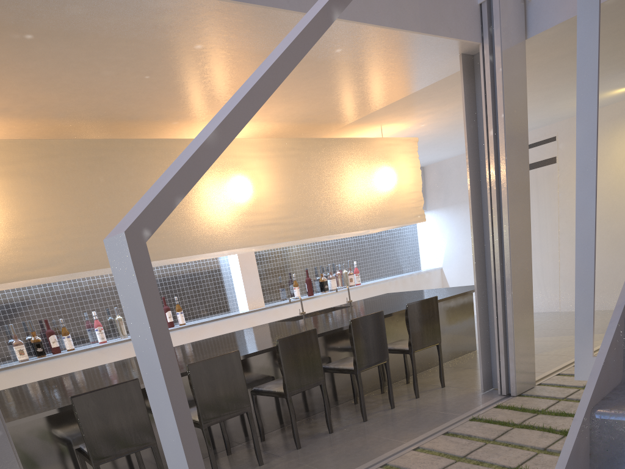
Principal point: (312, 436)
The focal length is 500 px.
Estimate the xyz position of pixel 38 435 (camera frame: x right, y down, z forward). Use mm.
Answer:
(-867, -3, 1590)

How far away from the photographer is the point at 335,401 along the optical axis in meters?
2.33

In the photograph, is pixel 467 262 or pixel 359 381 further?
pixel 467 262

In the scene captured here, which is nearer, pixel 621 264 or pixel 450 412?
pixel 450 412

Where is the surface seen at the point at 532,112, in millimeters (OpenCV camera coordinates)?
(1249, -1840, 2850)

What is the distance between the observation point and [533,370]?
6.77ft

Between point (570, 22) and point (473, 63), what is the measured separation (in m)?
0.31

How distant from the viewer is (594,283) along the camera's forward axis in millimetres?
613

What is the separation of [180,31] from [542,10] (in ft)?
4.03

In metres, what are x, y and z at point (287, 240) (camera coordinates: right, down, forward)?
(-0.11, -0.88, 2.26)

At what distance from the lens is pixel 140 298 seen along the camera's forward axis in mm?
216

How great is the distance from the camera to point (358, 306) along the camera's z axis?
2821mm

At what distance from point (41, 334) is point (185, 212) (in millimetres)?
1284

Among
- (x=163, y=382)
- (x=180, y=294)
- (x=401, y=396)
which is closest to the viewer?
(x=163, y=382)

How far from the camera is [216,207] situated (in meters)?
2.03

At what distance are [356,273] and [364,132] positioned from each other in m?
1.33

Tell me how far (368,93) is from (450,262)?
2.46 metres

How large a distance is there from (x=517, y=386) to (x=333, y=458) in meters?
0.84

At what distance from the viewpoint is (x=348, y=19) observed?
1.34 meters

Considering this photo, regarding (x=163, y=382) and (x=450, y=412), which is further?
(x=450, y=412)

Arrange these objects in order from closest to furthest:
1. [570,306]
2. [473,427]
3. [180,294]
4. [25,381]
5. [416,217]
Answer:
[473,427]
[25,381]
[416,217]
[180,294]
[570,306]

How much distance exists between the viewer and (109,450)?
145 cm

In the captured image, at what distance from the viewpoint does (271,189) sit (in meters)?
2.17
